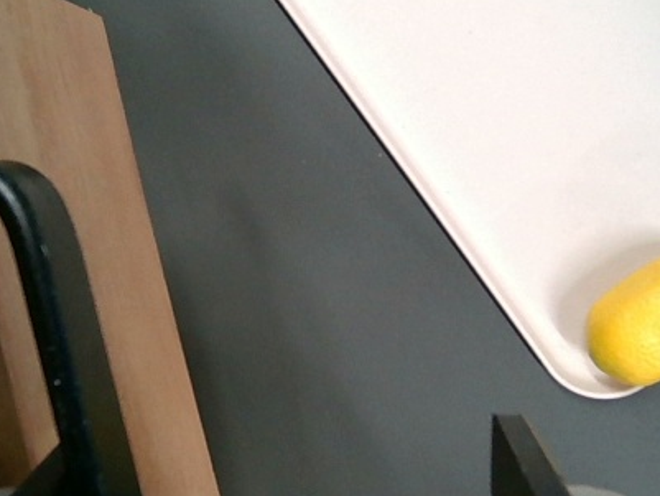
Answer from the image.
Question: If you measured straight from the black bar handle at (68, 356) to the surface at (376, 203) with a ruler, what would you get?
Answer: 28.0 cm

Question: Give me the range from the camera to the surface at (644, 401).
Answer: 36.2 cm

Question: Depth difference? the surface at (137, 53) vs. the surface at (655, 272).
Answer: 8.3 cm

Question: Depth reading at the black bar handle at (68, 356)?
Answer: 11.5 cm

